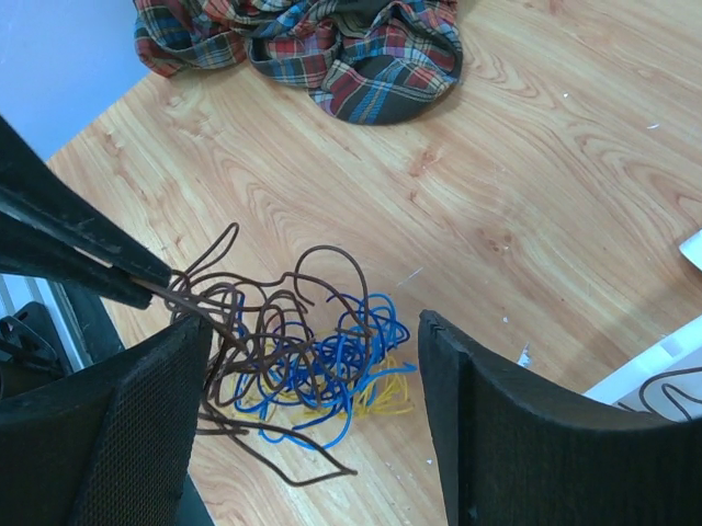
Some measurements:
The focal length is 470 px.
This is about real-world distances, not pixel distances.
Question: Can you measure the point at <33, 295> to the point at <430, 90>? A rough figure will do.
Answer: 41 cm

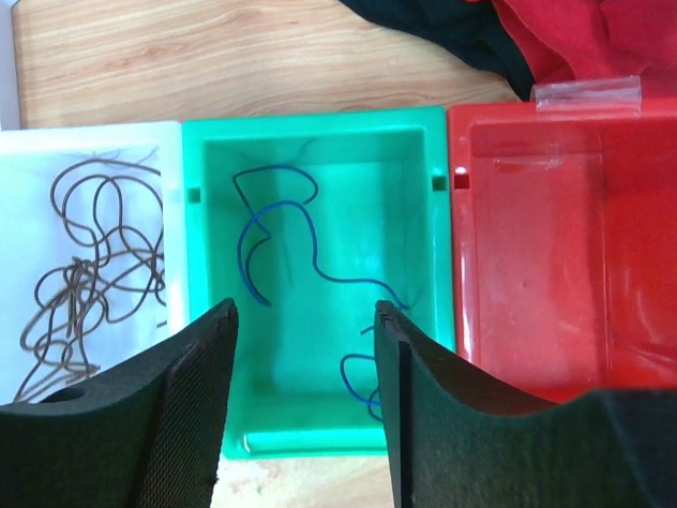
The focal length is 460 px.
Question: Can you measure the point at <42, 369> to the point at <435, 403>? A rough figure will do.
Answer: 26 cm

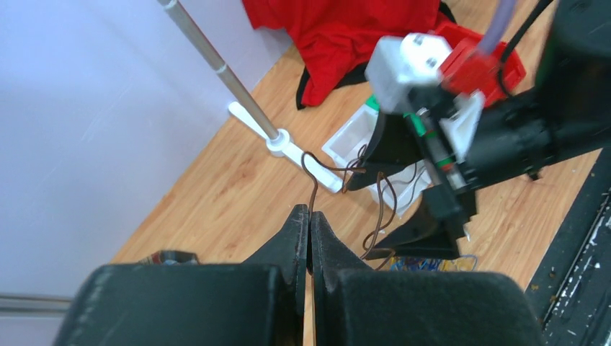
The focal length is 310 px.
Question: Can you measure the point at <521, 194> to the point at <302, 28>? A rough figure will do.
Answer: 58 cm

